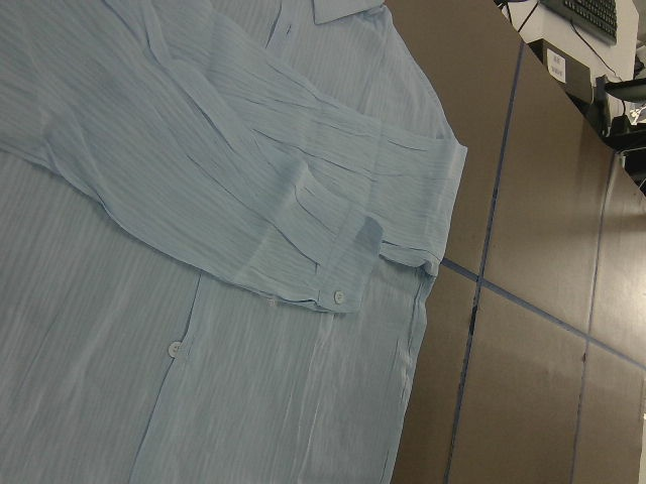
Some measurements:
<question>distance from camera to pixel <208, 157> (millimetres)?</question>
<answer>385 mm</answer>
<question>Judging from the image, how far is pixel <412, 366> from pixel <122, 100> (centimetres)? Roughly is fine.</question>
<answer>41 cm</answer>
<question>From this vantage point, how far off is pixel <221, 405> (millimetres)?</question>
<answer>390 mm</answer>
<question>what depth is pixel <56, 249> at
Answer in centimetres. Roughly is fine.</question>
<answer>31 cm</answer>
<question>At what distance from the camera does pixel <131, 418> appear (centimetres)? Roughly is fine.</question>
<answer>34 cm</answer>
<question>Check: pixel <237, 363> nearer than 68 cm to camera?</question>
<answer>Yes</answer>
